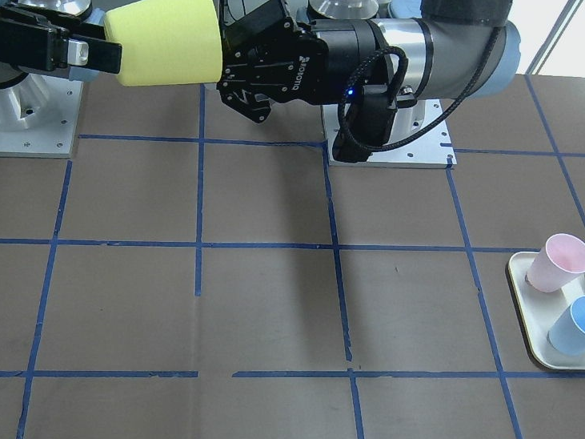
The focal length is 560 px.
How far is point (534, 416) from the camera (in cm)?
84.0
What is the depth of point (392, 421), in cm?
83.0
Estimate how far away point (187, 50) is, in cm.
44.3
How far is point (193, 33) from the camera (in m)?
0.44
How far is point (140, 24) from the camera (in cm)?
43.3
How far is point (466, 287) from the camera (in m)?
0.95
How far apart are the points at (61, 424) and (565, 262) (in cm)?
84.8
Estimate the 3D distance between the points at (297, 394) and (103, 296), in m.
0.35
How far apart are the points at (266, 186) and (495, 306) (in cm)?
45.3
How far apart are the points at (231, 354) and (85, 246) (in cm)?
32.0
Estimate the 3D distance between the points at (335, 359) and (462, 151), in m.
0.53
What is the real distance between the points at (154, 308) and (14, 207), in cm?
32.8
